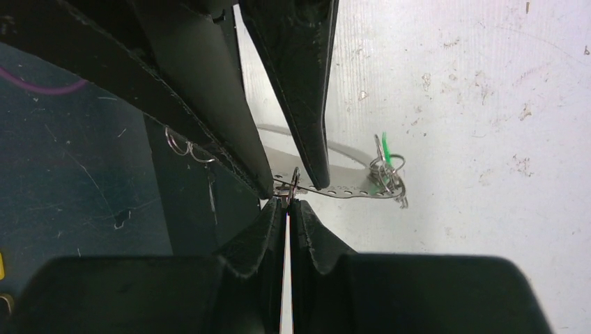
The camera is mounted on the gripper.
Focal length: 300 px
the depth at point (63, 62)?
The distance from the camera to point (63, 62) is 66 millimetres.
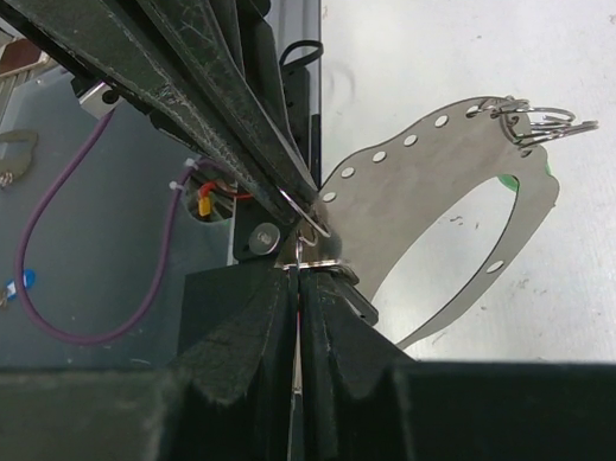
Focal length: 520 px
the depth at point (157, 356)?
The distance from the camera to point (157, 356) is 449 millimetres.
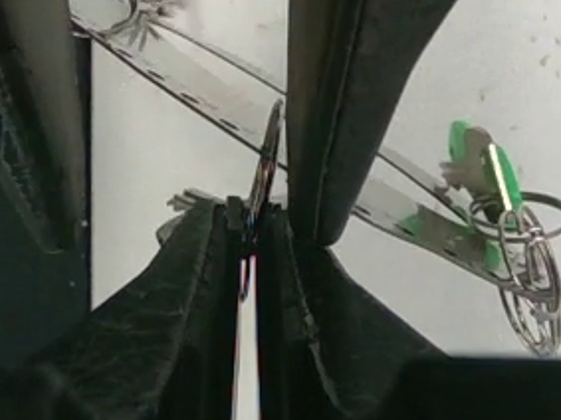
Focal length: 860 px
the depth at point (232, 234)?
The distance from the camera to point (232, 234) is 134 millimetres.
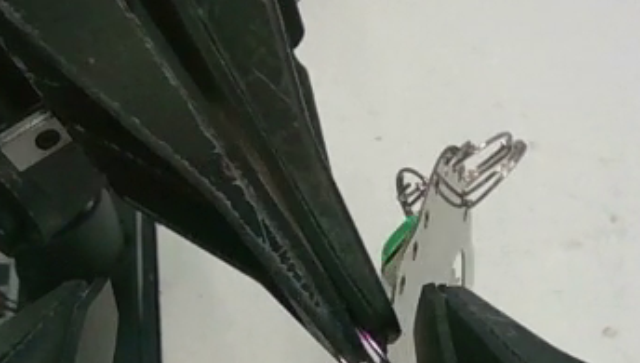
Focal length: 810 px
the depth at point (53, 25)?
The distance from the camera to point (53, 25) is 127 millimetres.
